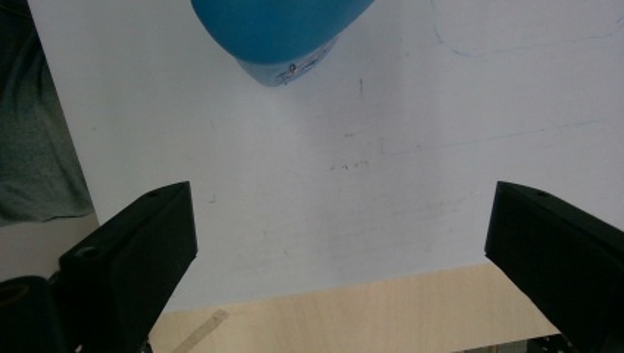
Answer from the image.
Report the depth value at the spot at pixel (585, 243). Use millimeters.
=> That's 66 millimeters.
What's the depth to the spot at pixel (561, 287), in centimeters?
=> I'd say 7.2 centimeters.
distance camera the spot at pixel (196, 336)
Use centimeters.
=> About 31.2 centimeters.
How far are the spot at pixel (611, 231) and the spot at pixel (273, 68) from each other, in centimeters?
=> Looks like 10.4 centimeters.
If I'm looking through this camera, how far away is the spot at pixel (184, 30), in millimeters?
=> Depth: 241 millimeters.
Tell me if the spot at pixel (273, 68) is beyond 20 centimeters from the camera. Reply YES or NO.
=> NO.
